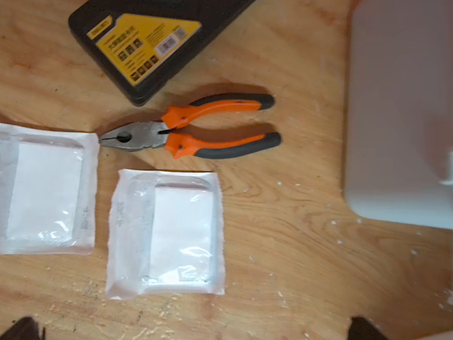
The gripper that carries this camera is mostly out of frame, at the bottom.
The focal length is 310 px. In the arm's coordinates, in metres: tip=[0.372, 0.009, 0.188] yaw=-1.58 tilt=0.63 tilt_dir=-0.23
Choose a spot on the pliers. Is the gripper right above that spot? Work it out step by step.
Pliers: at (140, 135)
Going straight down, the gripper lands at: (165, 252)
Gap right in the picture ≈ -0.022 m
Gap up in the picture ≈ 0.093 m
Picture right, in the arm's axes = (cos(yaw), sin(yaw)) = (cos(-1.58), sin(-1.58)) = (-0.009, -1.000)
Picture up, in the arm's axes = (-sin(yaw), cos(yaw)) = (1.000, -0.009)
Move = gap right * picture right + gap up * picture up = -0.022 * (-0.009, -1.000) + 0.093 * (1.000, -0.009) = (0.093, 0.021) m
Target = tip + move = (0.372, 0.009) + (0.093, 0.021) = (0.465, 0.030) m
Length of the move = sqrt(0.093^2 + 0.021^2) = 0.095 m
Lined up (within 0.02 m)? 0.095 >= 0.02, so no
